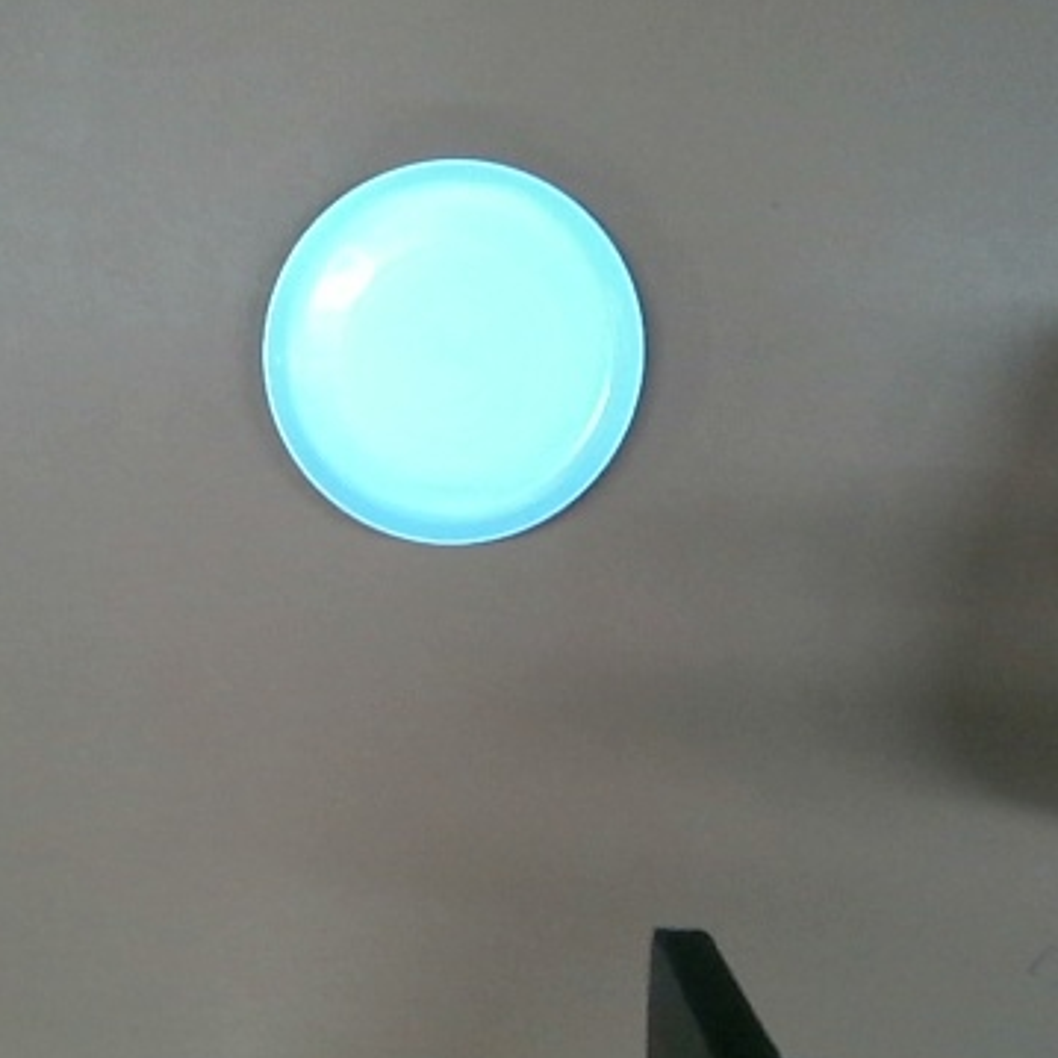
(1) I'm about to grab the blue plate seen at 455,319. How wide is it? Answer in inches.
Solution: 7.3 in
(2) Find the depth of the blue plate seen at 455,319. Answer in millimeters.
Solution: 565 mm
